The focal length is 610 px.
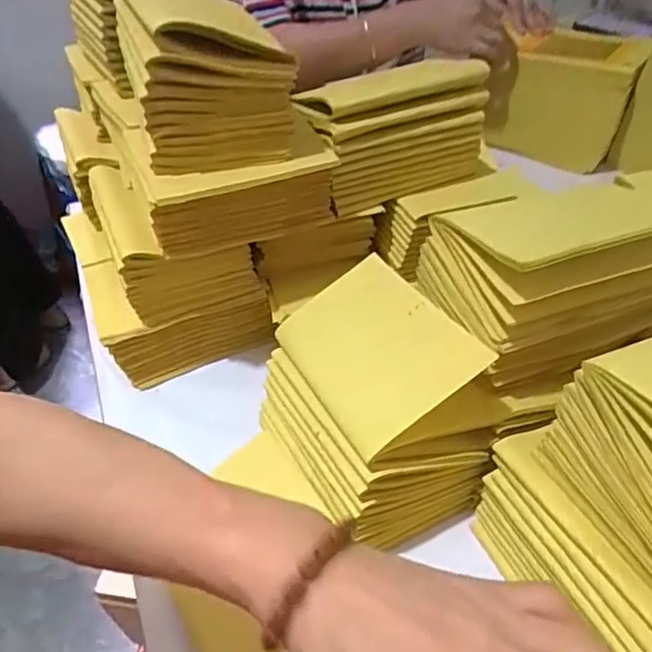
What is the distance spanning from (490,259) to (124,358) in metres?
0.36

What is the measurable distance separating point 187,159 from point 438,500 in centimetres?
33.5

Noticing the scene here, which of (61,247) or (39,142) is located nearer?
(39,142)

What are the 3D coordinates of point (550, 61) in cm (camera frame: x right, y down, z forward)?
(30.8, -36.2, 83.2)

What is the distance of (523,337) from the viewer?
43.4 centimetres

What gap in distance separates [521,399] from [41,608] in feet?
4.18

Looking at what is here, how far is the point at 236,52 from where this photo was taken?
1.455 ft

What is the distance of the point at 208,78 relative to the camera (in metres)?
0.45

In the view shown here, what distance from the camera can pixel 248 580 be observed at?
0.23 metres

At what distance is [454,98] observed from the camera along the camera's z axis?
561mm

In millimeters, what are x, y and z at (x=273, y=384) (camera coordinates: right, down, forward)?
(-47, 52, 539)

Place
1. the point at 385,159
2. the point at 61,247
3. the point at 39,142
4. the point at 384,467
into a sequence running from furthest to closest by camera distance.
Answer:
the point at 61,247, the point at 39,142, the point at 385,159, the point at 384,467

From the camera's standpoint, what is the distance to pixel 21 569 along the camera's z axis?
141.1 cm

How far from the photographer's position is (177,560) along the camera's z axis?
0.24 meters

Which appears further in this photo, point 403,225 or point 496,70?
point 496,70

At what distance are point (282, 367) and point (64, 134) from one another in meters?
0.47

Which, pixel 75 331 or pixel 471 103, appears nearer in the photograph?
pixel 471 103

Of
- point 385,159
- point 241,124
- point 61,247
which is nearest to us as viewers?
point 241,124

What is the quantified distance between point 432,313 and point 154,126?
25.4 centimetres

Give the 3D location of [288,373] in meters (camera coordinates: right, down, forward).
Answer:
(-0.032, 0.039, 0.508)

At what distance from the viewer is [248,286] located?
0.60 metres

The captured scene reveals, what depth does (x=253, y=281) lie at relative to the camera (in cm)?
59.6

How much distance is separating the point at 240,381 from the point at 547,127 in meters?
0.62
